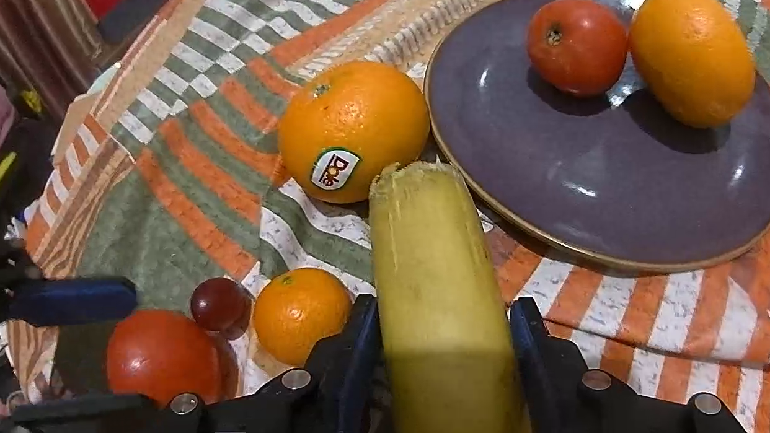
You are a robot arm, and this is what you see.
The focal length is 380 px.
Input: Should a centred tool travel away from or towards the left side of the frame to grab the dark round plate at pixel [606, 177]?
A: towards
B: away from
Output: B: away from
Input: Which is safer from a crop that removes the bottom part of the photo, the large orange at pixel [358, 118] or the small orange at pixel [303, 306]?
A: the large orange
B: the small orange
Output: A: the large orange
